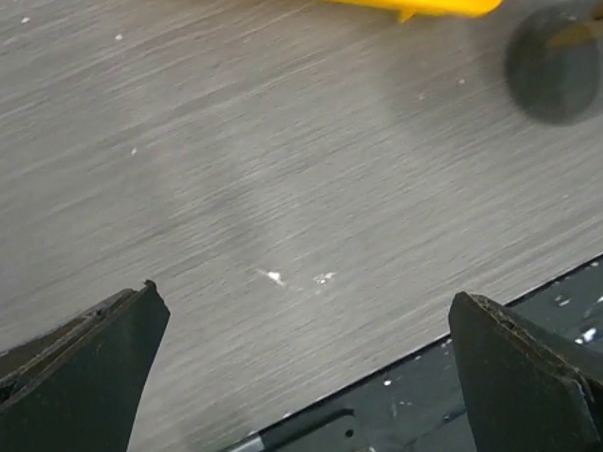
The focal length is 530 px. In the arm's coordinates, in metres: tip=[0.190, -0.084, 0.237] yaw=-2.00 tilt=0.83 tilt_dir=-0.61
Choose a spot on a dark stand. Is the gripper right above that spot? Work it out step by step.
Dark stand: pixel (555, 61)
Spot straight below the gripper: (246, 242)
Offset right in the image ≈ 0.232 m
Offset up in the image ≈ 0.136 m
Image right, in the arm's axes = (cos(yaw), sin(yaw)) = (cos(-2.00), sin(-2.00)) = (-0.416, -0.909)
Image up, in the arm's axes = (-sin(yaw), cos(yaw)) = (0.909, -0.416)
Move = offset right × image right + offset up × image up = 0.232 × (-0.416, -0.909) + 0.136 × (0.909, -0.416) = (0.027, -0.267) m
Target = tip + move = (0.190, -0.084) + (0.027, -0.267) = (0.217, -0.351) m
Distance to move = √(0.027² + (-0.267)²) = 0.268 m
Lined up (within 0.02 m)? 0.268 ≥ 0.02, so no
